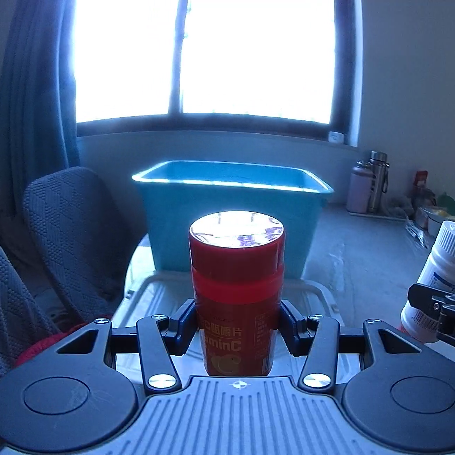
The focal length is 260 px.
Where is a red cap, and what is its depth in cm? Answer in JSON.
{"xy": [233, 247], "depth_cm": 9.8}
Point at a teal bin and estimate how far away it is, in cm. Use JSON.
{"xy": [180, 191], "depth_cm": 36.8}
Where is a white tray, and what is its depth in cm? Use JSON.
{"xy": [163, 291], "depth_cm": 39.1}
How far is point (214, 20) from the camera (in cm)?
80.8
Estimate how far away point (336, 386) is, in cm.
6.1
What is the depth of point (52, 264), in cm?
61.8
